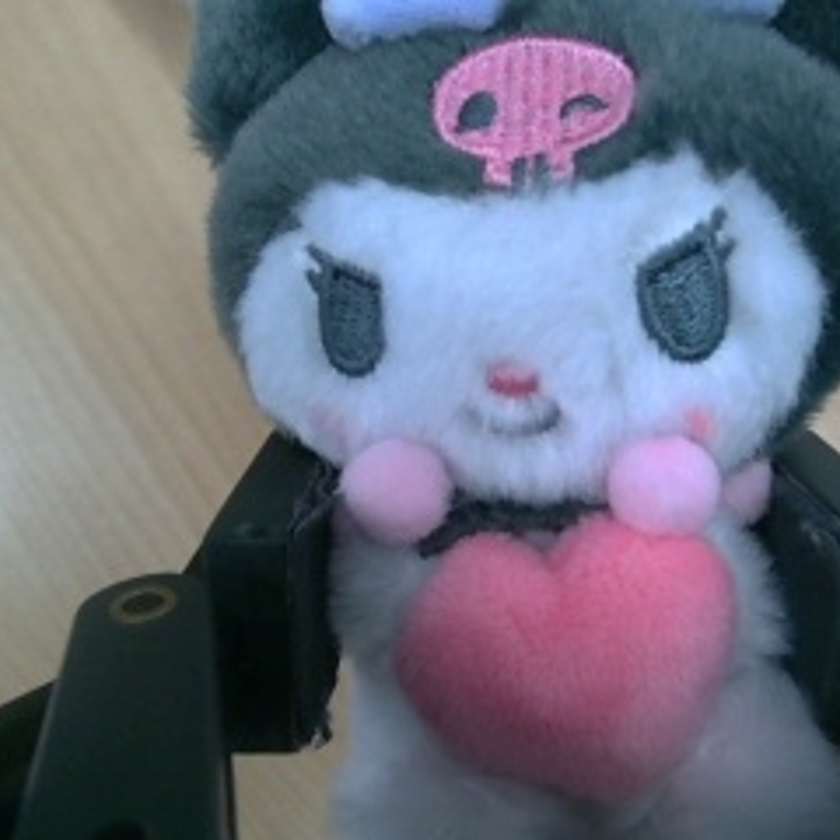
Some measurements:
distance from camera to the pink heart? Use a full sentence.
=> From the viewpoint of this photo, the pink heart is 0.07 m away.
Do you know how wide the pink heart is? Use a full sentence.
=> From the image, the width of the pink heart is estimated at 0.03 m.
Please tell me the depth of the plush toy as seen from the camera. Use a full sentence.
=> The z-distance from the camera to the plush toy is 0.07 m.
How far are the pink heart seen at column 565, row 649 and the plush toy seen at column 554, row 215 from each other? Use a full sentence.
=> The segment joining the pink heart seen at column 565, row 649 and the plush toy seen at column 554, row 215 has a length of 0.04 m.
